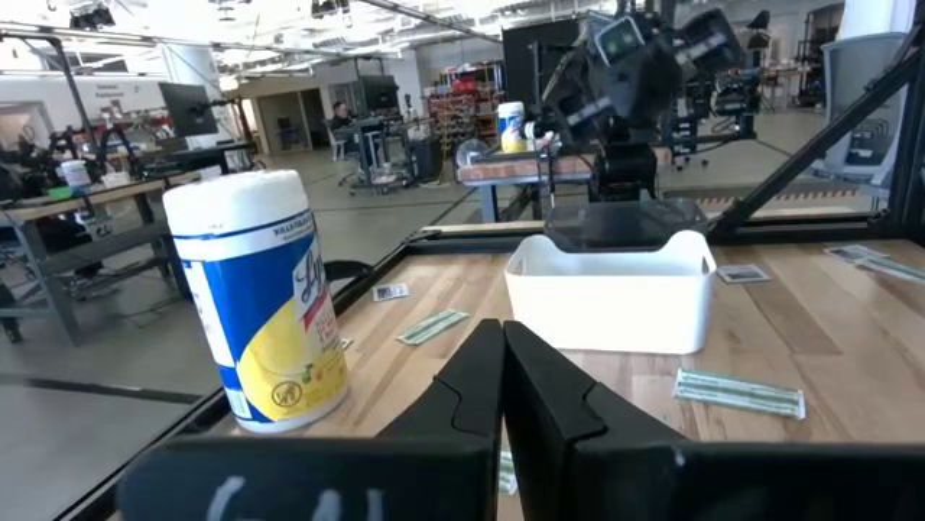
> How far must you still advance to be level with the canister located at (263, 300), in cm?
22.9
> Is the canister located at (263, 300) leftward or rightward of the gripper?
left
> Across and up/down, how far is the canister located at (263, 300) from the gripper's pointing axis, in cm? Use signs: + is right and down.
[-16.6, 9.2]
